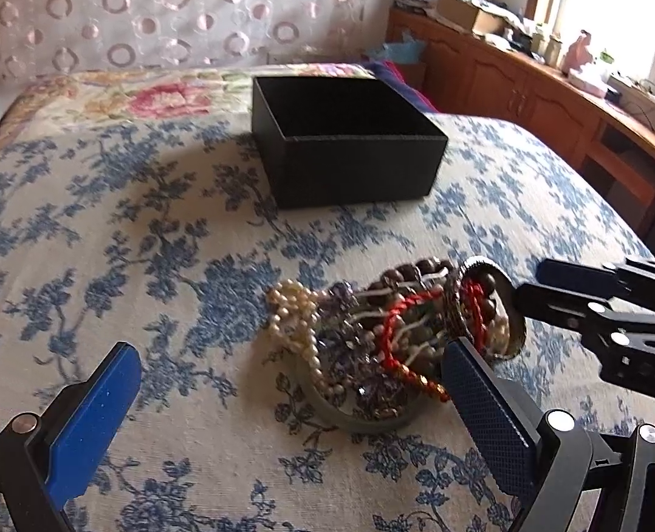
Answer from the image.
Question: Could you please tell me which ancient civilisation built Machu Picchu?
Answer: Machu Picchu was built by the Inca civilisation in the fifteenth century.

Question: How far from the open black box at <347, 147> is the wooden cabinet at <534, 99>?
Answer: Approx. 1.435 m.

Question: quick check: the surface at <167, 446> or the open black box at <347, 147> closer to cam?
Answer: The surface at <167, 446>.

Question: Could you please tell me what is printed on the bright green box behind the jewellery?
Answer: The box is actually plain black.

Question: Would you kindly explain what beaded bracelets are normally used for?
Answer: They are normally worn around the wrist as decoration.

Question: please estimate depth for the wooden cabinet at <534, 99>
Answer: Approx. 1.242 m.

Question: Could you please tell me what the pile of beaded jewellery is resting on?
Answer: On the blue floral fabric.

